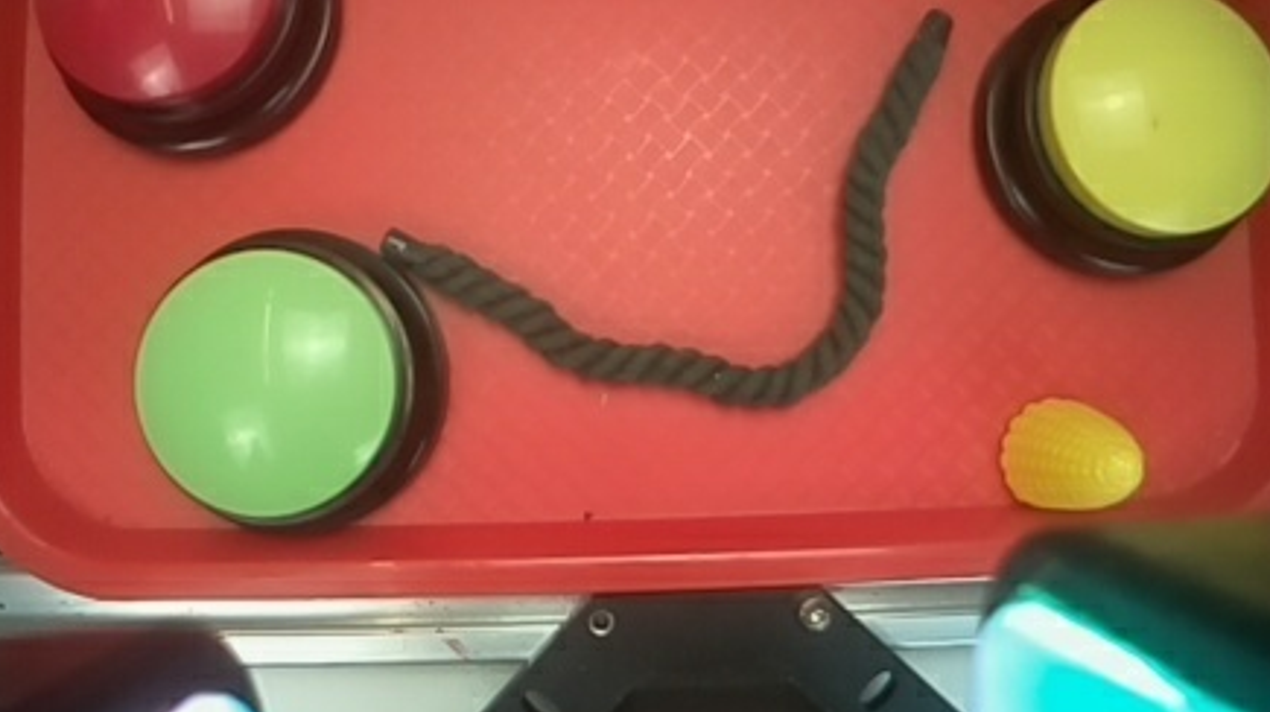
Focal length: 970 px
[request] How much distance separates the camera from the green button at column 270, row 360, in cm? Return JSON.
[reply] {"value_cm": 24.7}
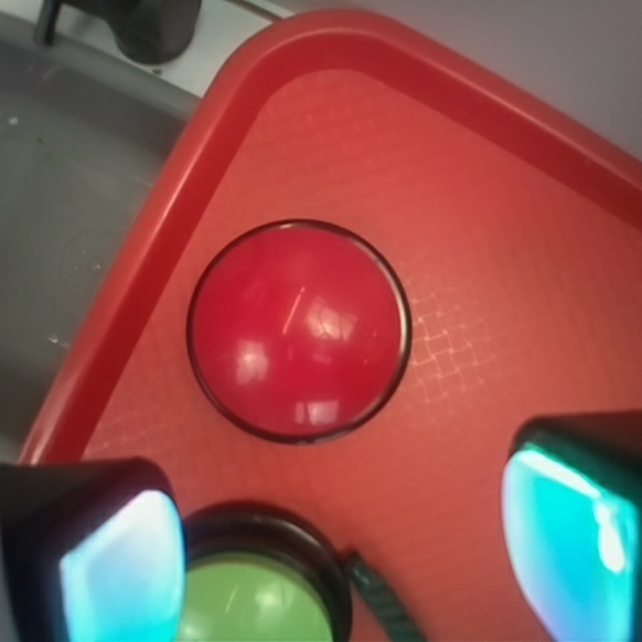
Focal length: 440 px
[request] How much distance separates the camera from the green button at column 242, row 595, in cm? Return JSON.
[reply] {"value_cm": 14.3}
